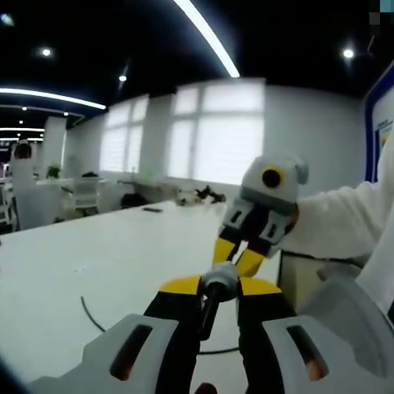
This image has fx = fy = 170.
Tell me how much more distant point (113, 232) is than point (274, 244). Use a full sentence.

The front-to-back separation from point (274, 244) back to point (113, 232) is 2.3 feet.

If I'm looking through this camera, how far away is point (221, 99)? Use a full sentence.

The camera is separated from point (221, 99) by 7.7 feet.

What is the depth value of point (323, 184)? Use a full sentence.

From where the picture was taken, point (323, 184) is about 6.1 feet away.

From the camera's point of view, is point (95, 260) or point (170, 53) farther away? Use a full sentence.

Comparing point (95, 260) and point (170, 53), the more distant object is point (170, 53).

Could you work out the distance between point (242, 147) and point (323, 184)? Use a full sentence.

Between point (242, 147) and point (323, 184), the distance is 4.1 feet.

Give the depth of point (242, 147) relative to the camera. Use a full sentence.

The photo places point (242, 147) at a depth of 7.6 feet.

